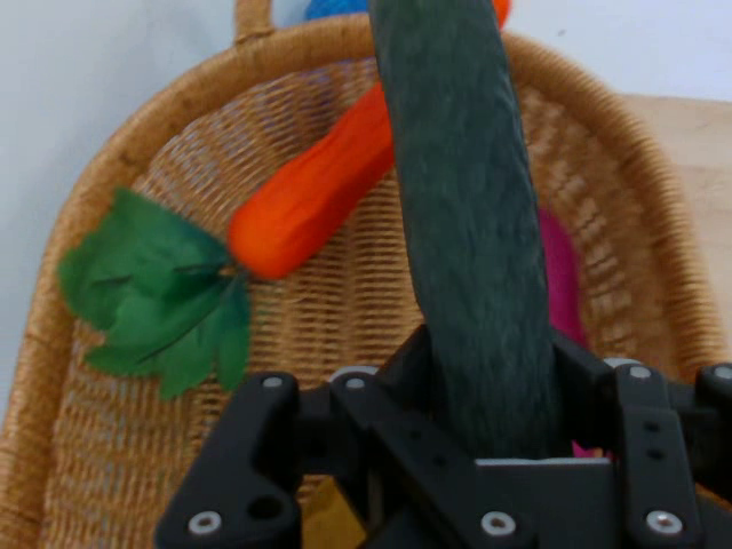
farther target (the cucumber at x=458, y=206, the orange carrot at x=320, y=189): The orange carrot.
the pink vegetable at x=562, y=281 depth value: 30 centimeters.
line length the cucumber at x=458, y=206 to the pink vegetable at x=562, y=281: 15 centimeters.
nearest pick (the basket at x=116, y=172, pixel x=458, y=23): Pixel x=458, y=23.
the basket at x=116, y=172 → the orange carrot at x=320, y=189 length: 10 centimeters.
